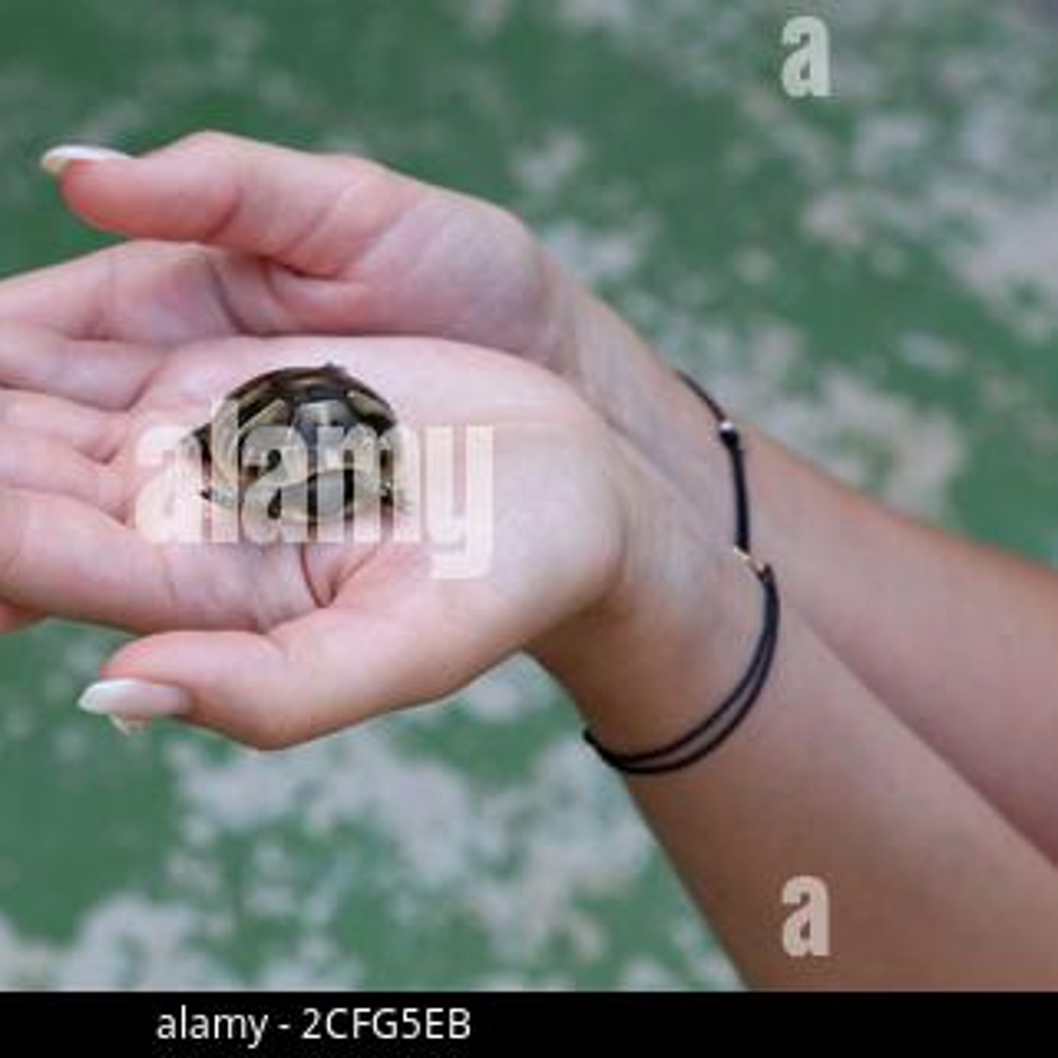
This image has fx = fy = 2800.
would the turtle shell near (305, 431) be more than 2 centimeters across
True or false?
True

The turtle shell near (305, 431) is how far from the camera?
51.5 centimeters from the camera.

